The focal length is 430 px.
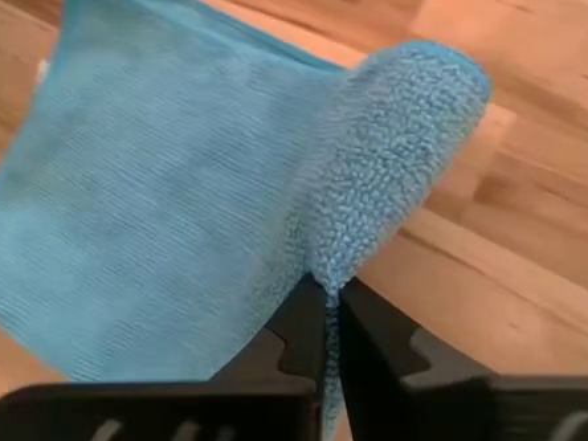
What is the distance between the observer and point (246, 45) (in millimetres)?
177

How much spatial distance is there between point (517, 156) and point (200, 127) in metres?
0.120

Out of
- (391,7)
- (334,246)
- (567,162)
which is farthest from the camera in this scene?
(391,7)

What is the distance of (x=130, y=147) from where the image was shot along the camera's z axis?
0.185 metres

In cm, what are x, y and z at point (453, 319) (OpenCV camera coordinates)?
(5.4, 3.3, 14.5)

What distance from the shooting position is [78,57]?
0.656 feet

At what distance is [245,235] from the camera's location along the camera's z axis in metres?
0.166

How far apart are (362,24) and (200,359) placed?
5.74 inches

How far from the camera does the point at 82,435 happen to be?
3.6 cm

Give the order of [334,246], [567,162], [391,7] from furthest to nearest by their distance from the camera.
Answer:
[391,7], [567,162], [334,246]

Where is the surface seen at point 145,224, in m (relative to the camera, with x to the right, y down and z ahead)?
(-0.062, 0.002, 0.179)

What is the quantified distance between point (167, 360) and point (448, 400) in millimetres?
145

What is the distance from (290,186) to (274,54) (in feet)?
0.185

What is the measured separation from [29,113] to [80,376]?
126 mm

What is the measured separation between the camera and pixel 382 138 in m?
0.115

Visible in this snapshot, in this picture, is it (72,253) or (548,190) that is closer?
(548,190)

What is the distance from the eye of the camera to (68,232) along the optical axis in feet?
0.620

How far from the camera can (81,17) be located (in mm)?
199

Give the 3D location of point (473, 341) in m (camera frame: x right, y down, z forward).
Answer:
(0.059, 0.040, 0.142)

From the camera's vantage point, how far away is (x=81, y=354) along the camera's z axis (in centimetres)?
17.7

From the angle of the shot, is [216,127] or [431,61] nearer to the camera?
[431,61]

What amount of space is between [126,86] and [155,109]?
20 millimetres

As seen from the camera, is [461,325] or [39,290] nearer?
[461,325]
